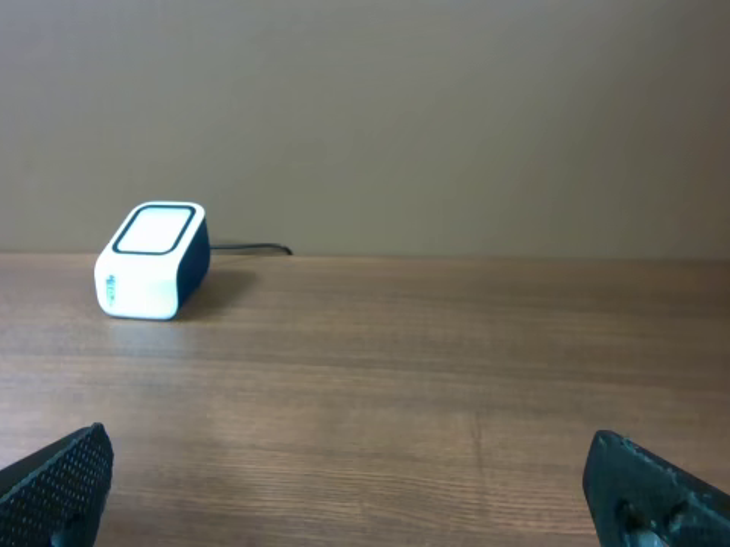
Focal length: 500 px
The distance from the camera to the spot at (432, 445) is 34.4cm.
Measured from the camera, the spot at (633, 40) is 50.8cm away.
Looking through the camera, the spot at (253, 211) is about 61.6cm away.
A string stretched from the spot at (253, 211) to the spot at (557, 172) would measure 36.6cm.
The distance between the lens and the spot at (324, 520) is 29.1cm.
